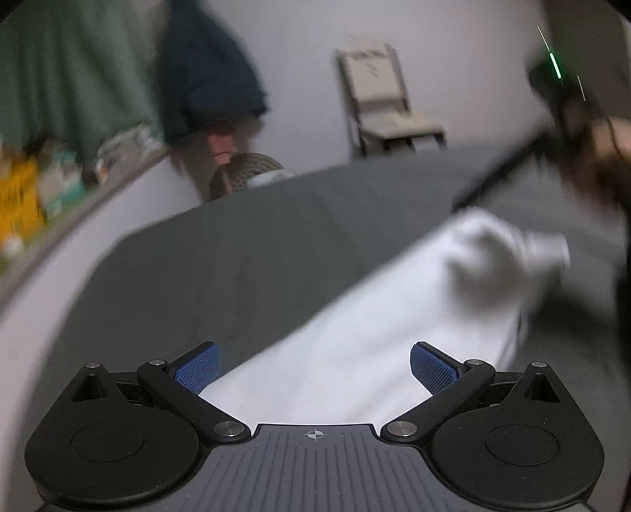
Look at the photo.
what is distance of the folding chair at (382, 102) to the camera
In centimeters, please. Approx. 164.1 centimeters
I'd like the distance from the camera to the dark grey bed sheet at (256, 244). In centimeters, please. Approx. 50.4 centimeters
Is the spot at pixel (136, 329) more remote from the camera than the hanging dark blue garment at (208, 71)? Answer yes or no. No
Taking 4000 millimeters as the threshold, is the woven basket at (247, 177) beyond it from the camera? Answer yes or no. No
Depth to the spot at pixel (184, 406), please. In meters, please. Approx. 0.069 meters
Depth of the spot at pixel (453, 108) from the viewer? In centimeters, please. Approx. 170.0 centimeters
